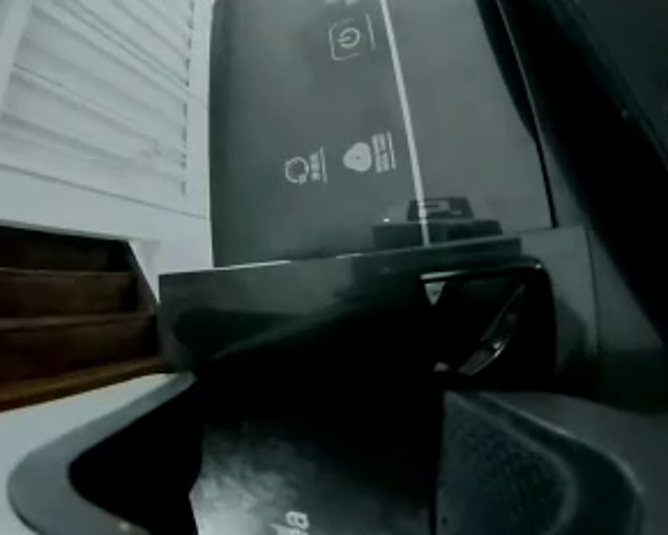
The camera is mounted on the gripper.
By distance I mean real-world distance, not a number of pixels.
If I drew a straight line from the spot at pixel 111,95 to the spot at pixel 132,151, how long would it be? 0.41 metres
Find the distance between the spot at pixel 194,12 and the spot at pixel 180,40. 0.48 metres
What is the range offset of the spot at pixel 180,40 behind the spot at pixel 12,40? 1.49 metres
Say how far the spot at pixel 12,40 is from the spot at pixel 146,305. 1.56 metres
